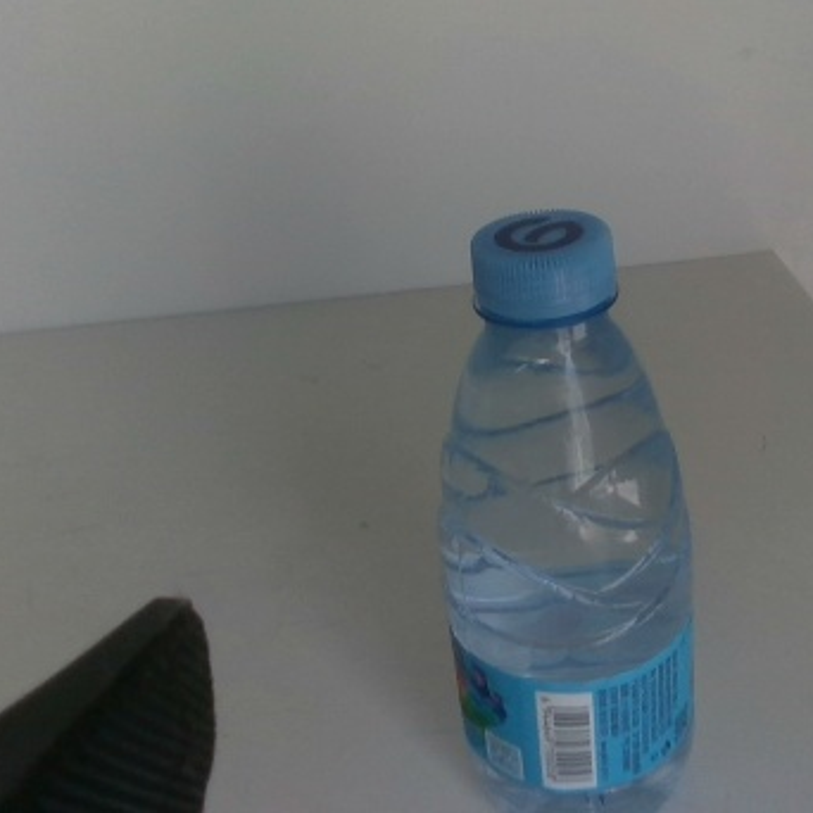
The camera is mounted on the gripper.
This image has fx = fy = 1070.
The displacement from the fingertips to the blue cap in the end-effector frame is 6 mm to the right, 18 mm up and 121 mm forward.
From the lens, the bottle is about 245 mm away.
Viewed through the wrist-mounted camera, the label is displaced vertically from the gripper's boresight by 104 mm down.
To line the gripper up with the bottle, it needs to move 12 mm to the right.
